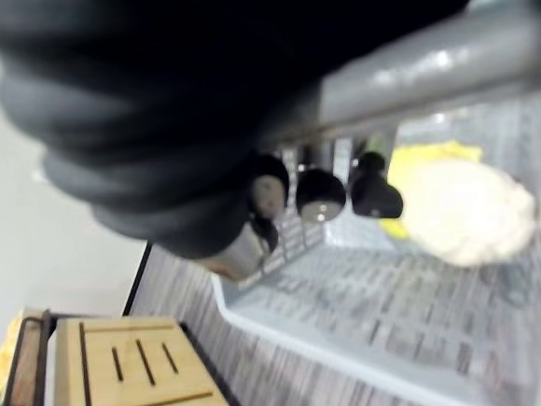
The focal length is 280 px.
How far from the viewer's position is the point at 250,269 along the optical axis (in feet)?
0.331

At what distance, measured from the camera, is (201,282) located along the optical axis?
898 millimetres

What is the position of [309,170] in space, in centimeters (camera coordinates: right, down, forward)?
(1.6, -1.3, 11.6)

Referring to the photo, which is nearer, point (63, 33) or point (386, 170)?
point (63, 33)

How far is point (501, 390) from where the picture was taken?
0.174m

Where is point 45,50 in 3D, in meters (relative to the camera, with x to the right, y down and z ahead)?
(-0.033, -0.022, 0.042)

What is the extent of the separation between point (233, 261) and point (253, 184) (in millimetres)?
27

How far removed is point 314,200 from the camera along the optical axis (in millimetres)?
106

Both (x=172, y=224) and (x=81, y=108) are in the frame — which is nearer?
(x=81, y=108)

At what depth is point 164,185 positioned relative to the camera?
6.0 centimetres

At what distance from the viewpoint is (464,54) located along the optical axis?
4.4cm

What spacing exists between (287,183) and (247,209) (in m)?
0.026

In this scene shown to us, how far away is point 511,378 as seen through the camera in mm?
173

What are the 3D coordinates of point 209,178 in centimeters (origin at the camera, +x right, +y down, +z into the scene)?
(-1.4, -0.5, 6.4)

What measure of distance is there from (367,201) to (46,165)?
98mm

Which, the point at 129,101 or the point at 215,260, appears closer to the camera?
the point at 129,101

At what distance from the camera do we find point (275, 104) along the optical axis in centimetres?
6.4

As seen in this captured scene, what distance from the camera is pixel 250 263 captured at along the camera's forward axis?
0.323ft

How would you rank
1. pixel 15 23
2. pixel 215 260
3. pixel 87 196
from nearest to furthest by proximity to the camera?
1. pixel 15 23
2. pixel 87 196
3. pixel 215 260

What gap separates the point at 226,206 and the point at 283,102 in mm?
29

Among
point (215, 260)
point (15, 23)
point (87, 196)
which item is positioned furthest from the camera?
point (215, 260)
